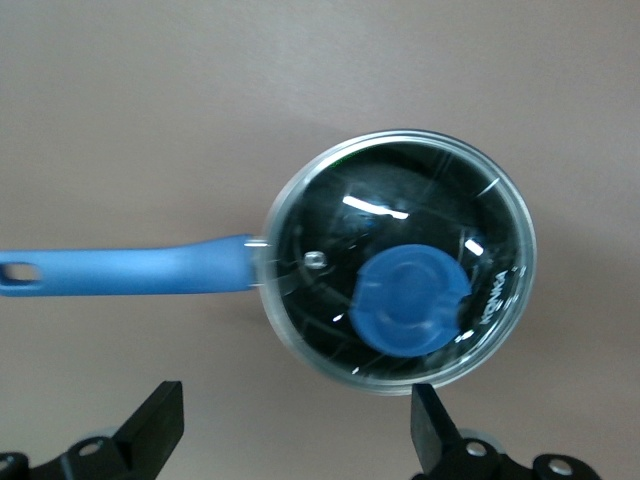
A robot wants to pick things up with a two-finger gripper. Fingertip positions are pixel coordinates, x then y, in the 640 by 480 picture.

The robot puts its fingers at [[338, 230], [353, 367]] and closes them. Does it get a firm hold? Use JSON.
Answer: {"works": false, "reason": "slips"}

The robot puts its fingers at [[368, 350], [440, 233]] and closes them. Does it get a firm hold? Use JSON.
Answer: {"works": true}

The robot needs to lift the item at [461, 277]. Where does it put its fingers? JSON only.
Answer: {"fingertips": [[343, 334], [463, 248]]}

